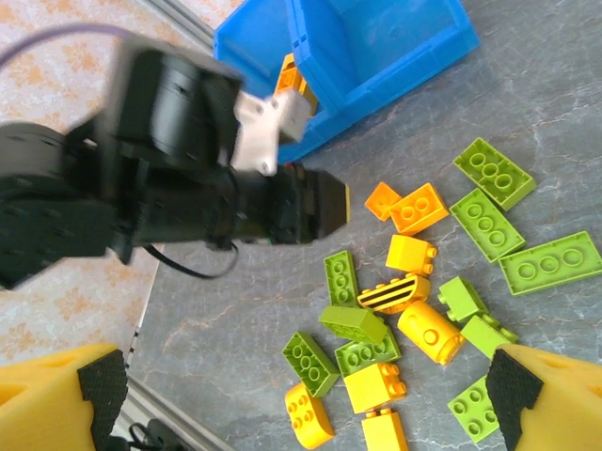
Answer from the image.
- If the photo is trimmed a little at a time from the top, which of the lime green brick located at (356, 324) or the lime green lego located at (506, 183) gets cut off first?
- the lime green lego
- If the camera rolled a full turn around its lens axis, which side of the image would the lime green lego located at (506, 183) be on, right or left?
- right
- Would the lime green lego located at (506, 183) get closer to the centre if the camera's view shifted left?
- no
- Is the left half of the image free of the orange block located at (420, 209)?
- yes
- To drag a selection box from the center of the orange block located at (420, 209) to the center of the lime green brick located at (356, 324) in top-origin pixel coordinates, would the y displacement be positive or negative?
- positive
- Is the orange block located at (420, 209) closest to the left or right edge of the photo?
- right
